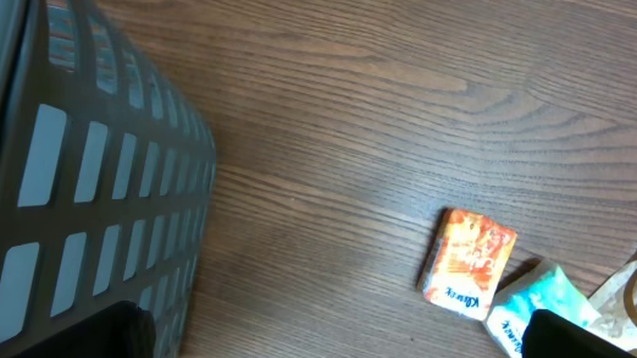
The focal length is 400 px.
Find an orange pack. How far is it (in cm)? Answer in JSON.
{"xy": [475, 243], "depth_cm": 30.6}
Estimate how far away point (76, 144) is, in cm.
11.8
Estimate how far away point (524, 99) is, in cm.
33.3
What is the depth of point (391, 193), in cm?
33.4
